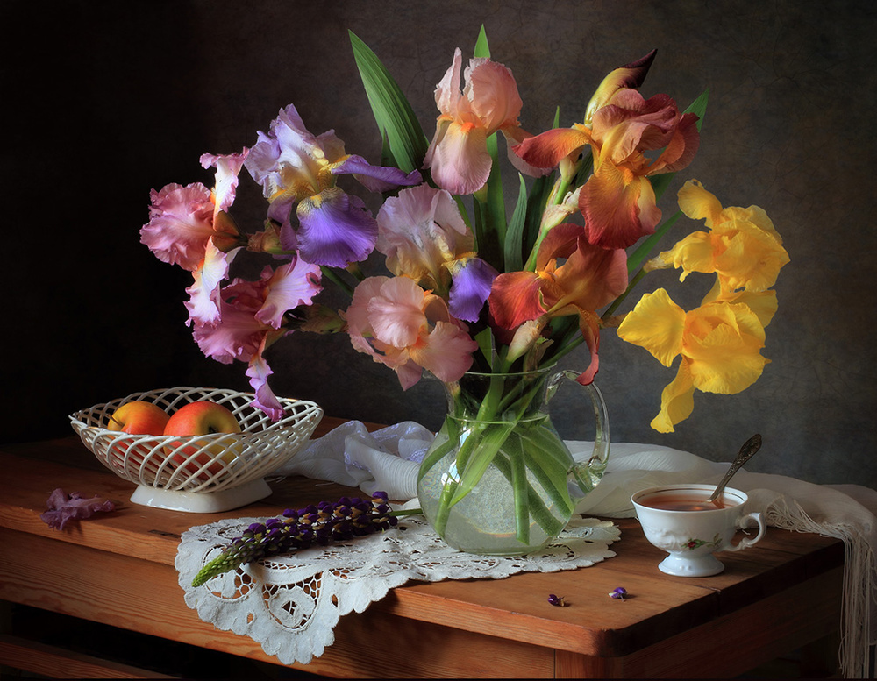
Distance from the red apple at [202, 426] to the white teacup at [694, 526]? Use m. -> 0.52
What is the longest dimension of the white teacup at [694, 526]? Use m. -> 0.11
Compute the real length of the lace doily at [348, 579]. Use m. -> 0.37
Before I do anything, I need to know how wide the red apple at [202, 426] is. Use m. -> 0.07
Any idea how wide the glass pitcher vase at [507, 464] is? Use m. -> 0.17
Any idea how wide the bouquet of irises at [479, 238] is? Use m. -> 0.51
